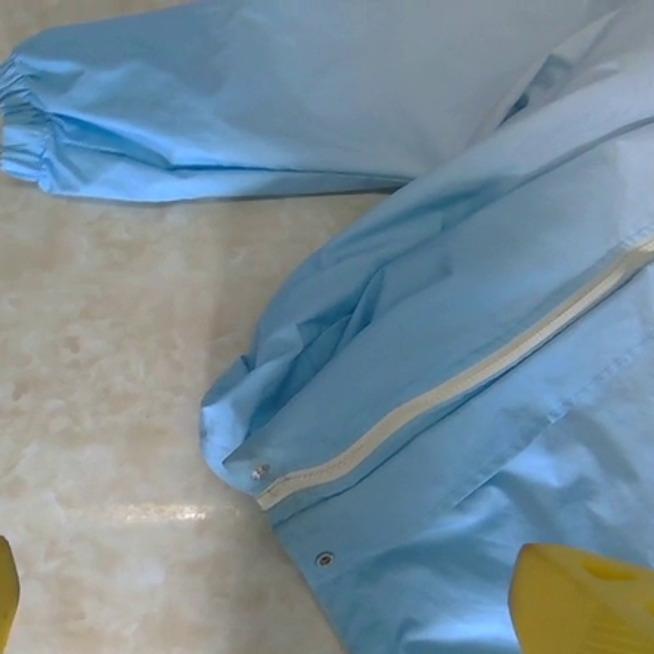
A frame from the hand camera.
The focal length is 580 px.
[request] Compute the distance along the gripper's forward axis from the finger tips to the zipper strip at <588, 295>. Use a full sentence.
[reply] The gripper's remaining advance to be level with the zipper strip at <588, 295> is 28.7 cm.
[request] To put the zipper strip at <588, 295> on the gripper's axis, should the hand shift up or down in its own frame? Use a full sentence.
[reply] In the gripper frame, pointing straight at the zipper strip at <588, 295> requires the gripper to move down.
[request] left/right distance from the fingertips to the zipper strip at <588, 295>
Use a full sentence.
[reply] Compared with the fingertips, the zipper strip at <588, 295> sits off to the side by 21.1 cm right.
